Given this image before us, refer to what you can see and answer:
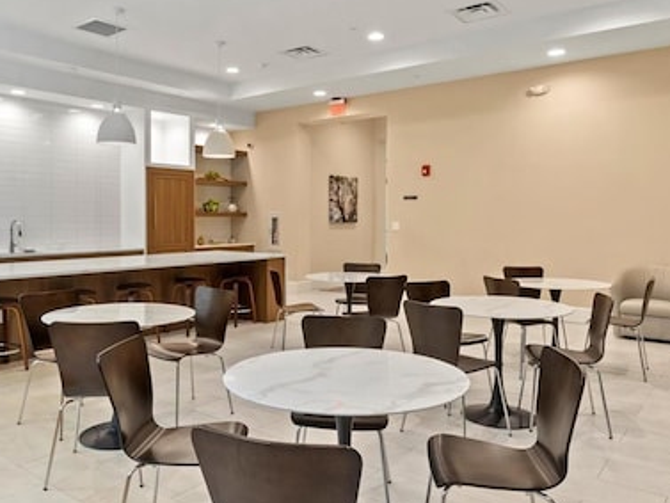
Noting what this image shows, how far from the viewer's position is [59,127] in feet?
26.5

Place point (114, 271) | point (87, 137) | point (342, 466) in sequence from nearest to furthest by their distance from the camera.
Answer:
1. point (342, 466)
2. point (114, 271)
3. point (87, 137)

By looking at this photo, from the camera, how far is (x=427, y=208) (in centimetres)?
877

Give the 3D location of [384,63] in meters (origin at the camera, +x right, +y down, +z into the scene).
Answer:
(0.62, -2.41, 7.74)

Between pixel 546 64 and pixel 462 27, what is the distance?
1.46 meters

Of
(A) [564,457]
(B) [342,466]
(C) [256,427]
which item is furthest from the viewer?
(C) [256,427]

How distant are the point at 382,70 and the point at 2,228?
5299mm

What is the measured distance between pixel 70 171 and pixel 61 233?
0.89 meters

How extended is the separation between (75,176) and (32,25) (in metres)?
2.51

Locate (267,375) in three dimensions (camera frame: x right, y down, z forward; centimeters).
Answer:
(-25, 46, 222)

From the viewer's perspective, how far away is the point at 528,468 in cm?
225

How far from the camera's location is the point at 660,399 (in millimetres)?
4677

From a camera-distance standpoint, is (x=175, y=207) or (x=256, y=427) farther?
(x=175, y=207)

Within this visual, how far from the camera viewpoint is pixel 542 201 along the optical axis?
784cm

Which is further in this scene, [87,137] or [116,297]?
[87,137]

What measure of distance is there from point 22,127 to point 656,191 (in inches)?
308

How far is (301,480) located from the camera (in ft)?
4.65

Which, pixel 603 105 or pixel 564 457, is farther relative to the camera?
pixel 603 105

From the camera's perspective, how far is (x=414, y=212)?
889 centimetres

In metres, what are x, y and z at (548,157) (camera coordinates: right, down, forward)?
(2.64, -1.18, 7.76)

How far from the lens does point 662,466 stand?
3.43 metres

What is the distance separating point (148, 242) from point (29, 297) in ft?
16.1

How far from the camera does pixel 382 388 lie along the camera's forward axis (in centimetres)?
211
